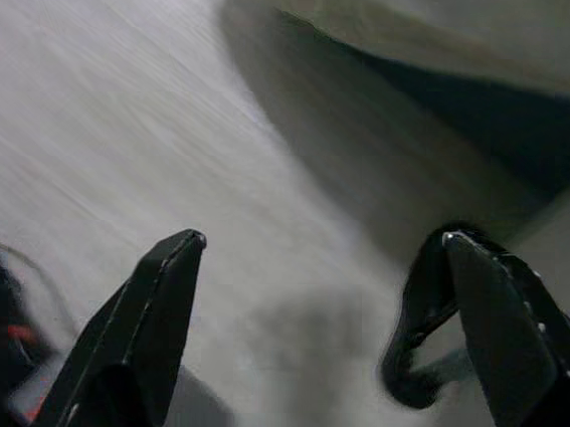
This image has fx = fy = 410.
**Say how far the spot at pixel (225, 331) is from the spot at pixel (254, 118). Answer in millimetres. Answer in JSON.**
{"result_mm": 262}

**what is distance of the spot at pixel (172, 207) to the camera
Answer in millimetres. Answer in JSON.**
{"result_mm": 500}

**Estimate how far from the lens the spot at pixel (131, 58) is. Answer in millimetres. Answer in JSON.**
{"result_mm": 490}

**distance from camera to the spot at pixel (254, 118) (millimetres)? Answer in JSON.**
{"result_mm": 487}

**Which lies at a shorter distance from the camera: the spot at pixel (225, 331) or the spot at pixel (127, 305)? Answer in JSON.**
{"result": "spot at pixel (127, 305)"}

**Estimate the distance from the camera to the spot at pixel (109, 150). Answer in millimetres. Answer in JSON.**
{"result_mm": 499}

